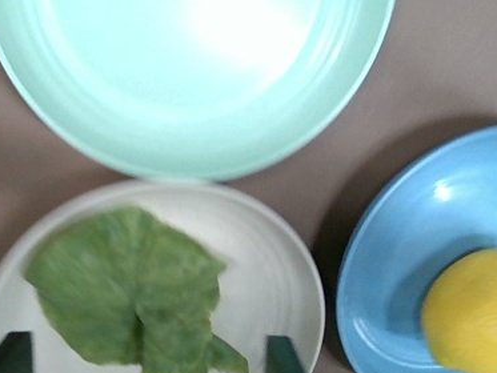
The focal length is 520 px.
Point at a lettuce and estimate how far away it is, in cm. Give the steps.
Location: (131, 296)
Opposite edges: (53, 326), (217, 280)
Size in the image = √((217 − 53)² + (326 − 280)²) = 170 px
Actual size ≈ 9.8 cm
Depth = focal length × actual size / size in the image = 520 × 9.8 / 170 = 30.0 cm
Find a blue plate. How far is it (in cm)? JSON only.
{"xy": [391, 276], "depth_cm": 32.8}
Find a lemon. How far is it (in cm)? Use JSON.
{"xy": [491, 311], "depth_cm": 29.4}
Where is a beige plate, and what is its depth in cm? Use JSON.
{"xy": [277, 276], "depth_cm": 30.8}
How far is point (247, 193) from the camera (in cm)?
30.4
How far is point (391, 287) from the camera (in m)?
0.33
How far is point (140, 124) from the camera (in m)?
0.27
